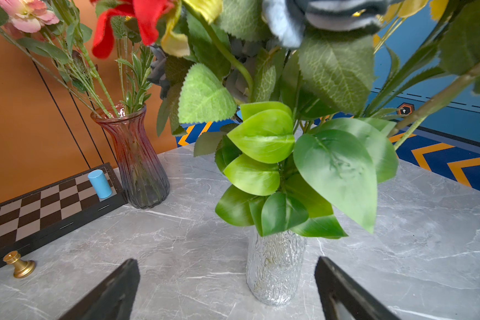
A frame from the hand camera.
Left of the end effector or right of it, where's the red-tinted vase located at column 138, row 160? Left
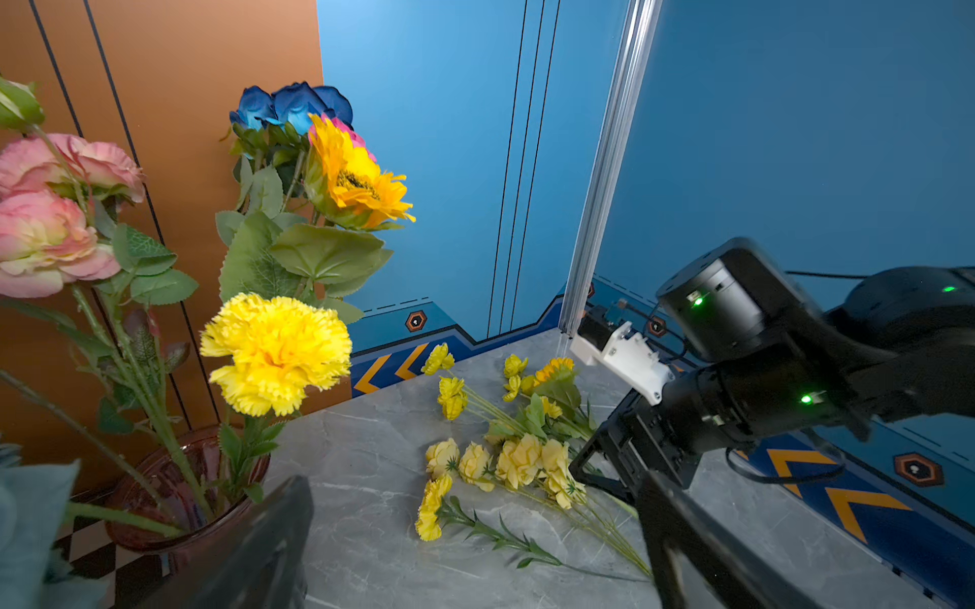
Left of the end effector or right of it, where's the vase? Left
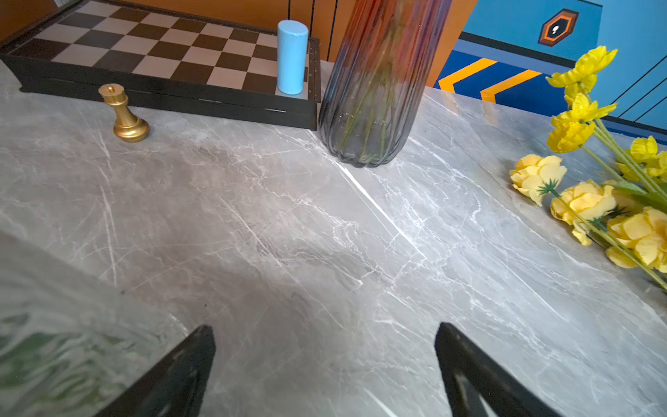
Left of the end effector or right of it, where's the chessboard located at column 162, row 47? Left
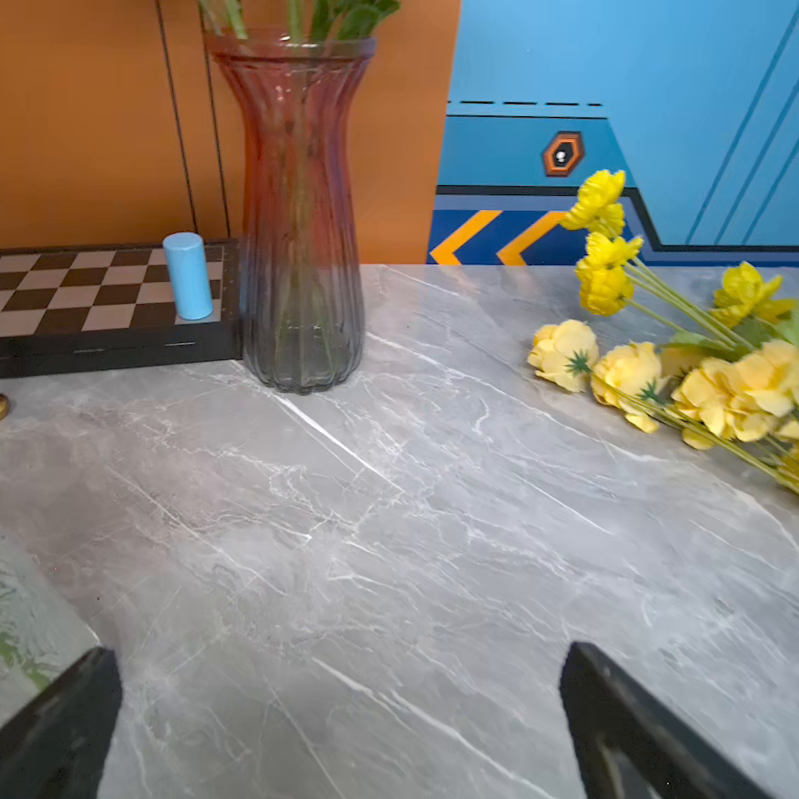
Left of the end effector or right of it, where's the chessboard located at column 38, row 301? Left
